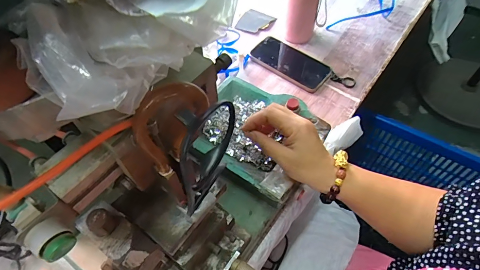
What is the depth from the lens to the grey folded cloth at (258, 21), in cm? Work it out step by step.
Opposite edges: (234, 27), (276, 18)
True span across the view ≈ 9.9 cm
Apparent span = √((276 - 234)² + (27 - 18)²) = 43 px
Focal length ≈ 310 px
Depth = focal length × true span / apparent span = 310 × 9.9 / 43 = 71.4 cm
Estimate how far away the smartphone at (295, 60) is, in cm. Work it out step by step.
Opposite edges: (256, 44), (324, 82)
True span across the view ≈ 15.7 cm
Apparent span = √((324 - 256)² + (82 - 44)²) = 78 px
Depth = focal length × true span / apparent span = 310 × 15.7 / 78 = 62.4 cm
